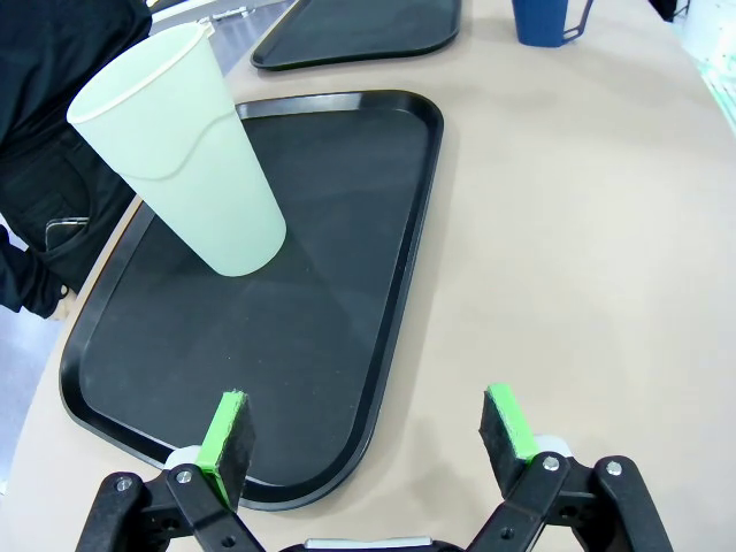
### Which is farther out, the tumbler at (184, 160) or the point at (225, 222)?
point at (225, 222)

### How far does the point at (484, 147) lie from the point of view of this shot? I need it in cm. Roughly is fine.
31

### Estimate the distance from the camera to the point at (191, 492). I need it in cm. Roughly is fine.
9

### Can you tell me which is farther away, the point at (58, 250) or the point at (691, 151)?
point at (58, 250)

